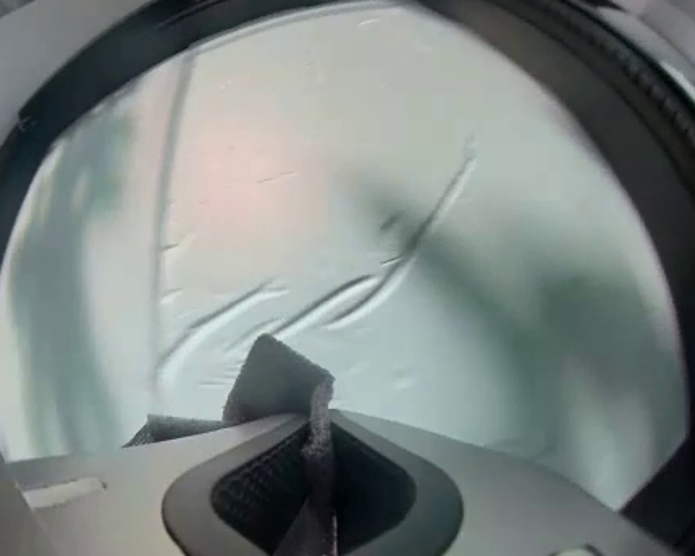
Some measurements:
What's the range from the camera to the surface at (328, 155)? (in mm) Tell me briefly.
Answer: 157mm or so.
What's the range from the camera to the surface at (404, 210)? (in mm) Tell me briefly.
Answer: 138mm or so.
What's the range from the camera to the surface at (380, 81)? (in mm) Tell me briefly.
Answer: 185mm or so.
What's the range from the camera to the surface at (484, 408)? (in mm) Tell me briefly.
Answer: 102mm or so.
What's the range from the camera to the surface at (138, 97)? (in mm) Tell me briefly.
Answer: 248mm or so.
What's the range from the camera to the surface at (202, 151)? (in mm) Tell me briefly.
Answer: 176mm or so.
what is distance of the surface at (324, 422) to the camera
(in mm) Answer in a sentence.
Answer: Its depth is about 89mm.
